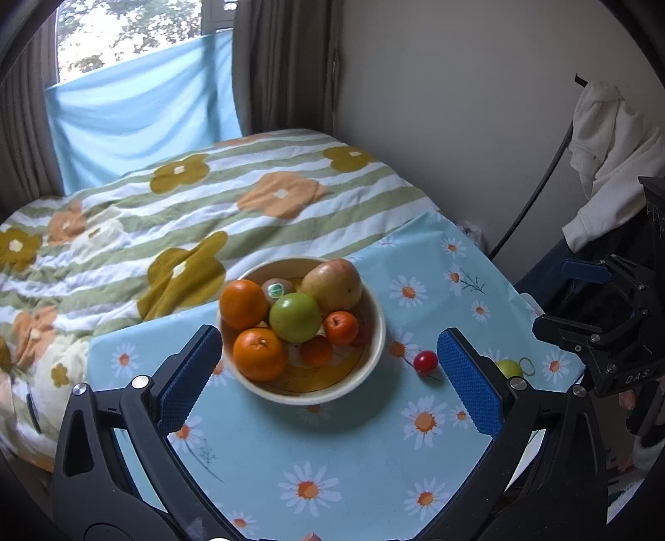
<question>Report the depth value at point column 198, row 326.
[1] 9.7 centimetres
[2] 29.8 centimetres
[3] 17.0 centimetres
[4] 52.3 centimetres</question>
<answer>[2] 29.8 centimetres</answer>
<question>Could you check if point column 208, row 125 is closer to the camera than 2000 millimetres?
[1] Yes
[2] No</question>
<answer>[1] Yes</answer>
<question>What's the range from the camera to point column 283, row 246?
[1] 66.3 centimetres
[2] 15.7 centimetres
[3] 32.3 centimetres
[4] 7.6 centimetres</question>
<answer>[1] 66.3 centimetres</answer>
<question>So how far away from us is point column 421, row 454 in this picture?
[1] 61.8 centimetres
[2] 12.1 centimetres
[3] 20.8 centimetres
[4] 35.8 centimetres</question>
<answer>[3] 20.8 centimetres</answer>
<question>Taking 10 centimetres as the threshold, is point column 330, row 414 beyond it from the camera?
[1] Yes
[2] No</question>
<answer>[1] Yes</answer>
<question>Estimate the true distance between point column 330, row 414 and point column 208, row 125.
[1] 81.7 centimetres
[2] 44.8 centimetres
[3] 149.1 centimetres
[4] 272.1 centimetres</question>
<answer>[3] 149.1 centimetres</answer>
